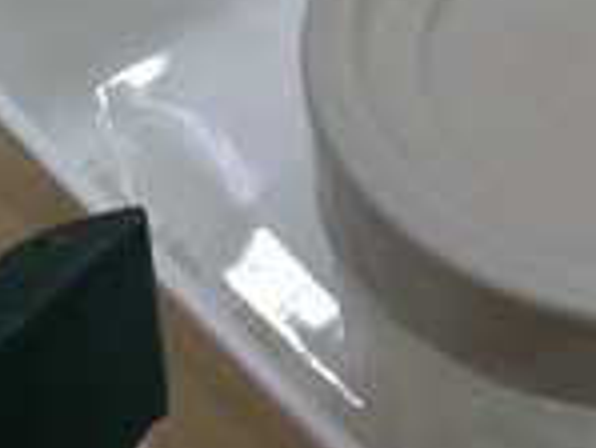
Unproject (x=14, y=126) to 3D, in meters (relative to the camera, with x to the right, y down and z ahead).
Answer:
(-0.045, -0.016, 0.153)

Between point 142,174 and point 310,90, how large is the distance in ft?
0.39

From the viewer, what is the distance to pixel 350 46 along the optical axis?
10.1 cm

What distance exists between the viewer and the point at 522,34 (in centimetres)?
10.7

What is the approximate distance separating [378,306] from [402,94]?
2.5cm

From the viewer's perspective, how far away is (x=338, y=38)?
102mm

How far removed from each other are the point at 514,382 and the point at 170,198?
129 mm

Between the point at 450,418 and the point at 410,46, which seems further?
the point at 450,418

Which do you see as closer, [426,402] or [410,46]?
[410,46]

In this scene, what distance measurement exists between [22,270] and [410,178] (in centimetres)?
3.7

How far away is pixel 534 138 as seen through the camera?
9.7 centimetres

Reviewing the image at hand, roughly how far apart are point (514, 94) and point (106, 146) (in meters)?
0.13

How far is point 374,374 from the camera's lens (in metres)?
0.15

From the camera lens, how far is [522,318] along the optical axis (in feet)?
0.27

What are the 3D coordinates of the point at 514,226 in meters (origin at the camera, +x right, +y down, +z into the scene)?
(0.022, 0.000, 0.088)

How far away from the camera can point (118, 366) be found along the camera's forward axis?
87 mm

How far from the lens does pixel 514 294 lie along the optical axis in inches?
3.16

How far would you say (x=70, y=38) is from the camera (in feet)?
0.69

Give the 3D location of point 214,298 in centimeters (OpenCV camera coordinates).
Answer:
(-1.6, 1.5, 19.2)

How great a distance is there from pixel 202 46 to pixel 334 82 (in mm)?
139
